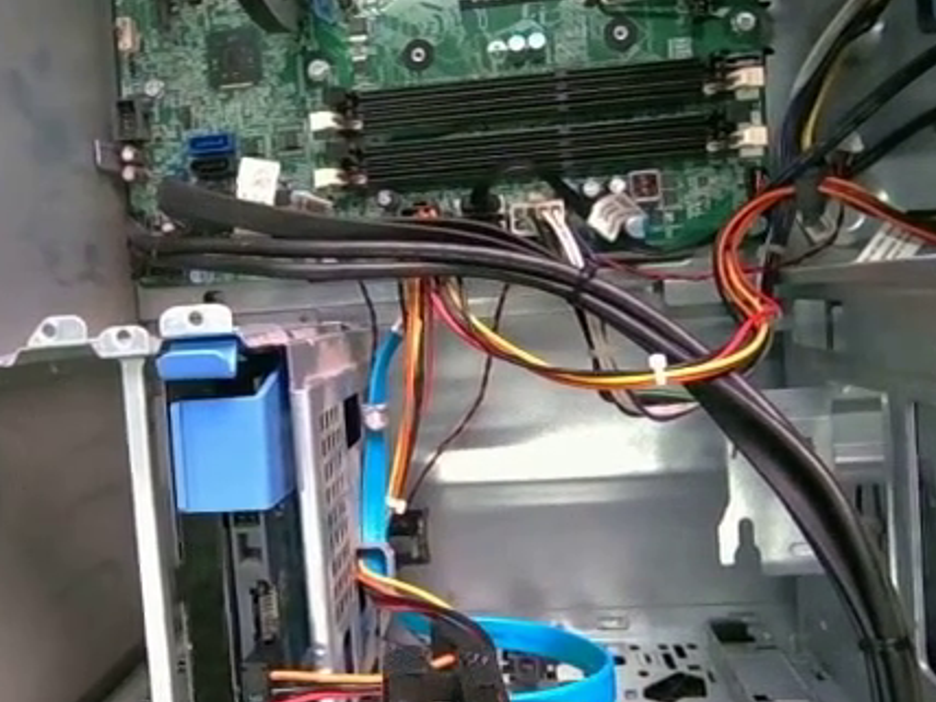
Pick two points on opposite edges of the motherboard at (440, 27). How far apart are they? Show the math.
Actual span ≈ 24.6 cm
Opposite edges: (117, 27), (766, 27)
Span in the image = 766 − 117 = 649 px
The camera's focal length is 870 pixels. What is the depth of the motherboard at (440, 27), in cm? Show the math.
Distance = focal length × actual span ÷ span in the image = 870 × 24.6 ÷ 649 = 33.0 cm
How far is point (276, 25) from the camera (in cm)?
30.1
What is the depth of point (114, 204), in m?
0.344
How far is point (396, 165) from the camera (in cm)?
32.8
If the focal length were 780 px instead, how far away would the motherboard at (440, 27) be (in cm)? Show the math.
Distance = focal length × actual span ÷ span in the image = 780 × 24.6 ÷ 649 = 29.6 cm
